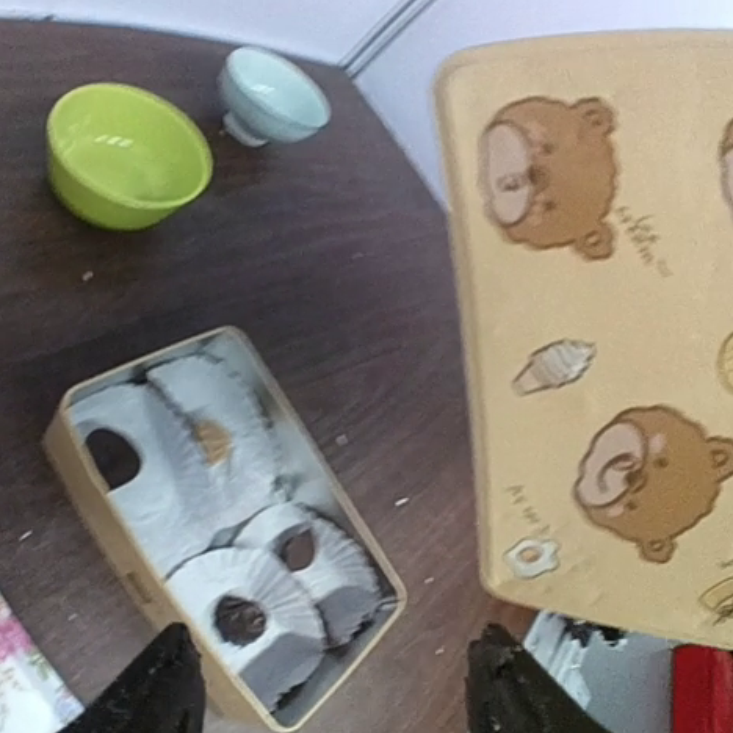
Suppose the right side of the image were blacked out. Would the tin lid be hidden?
yes

If the gripper sweeps from the far right of the camera view to the far left, does it pass the tin lid before or after passing its current position?
before

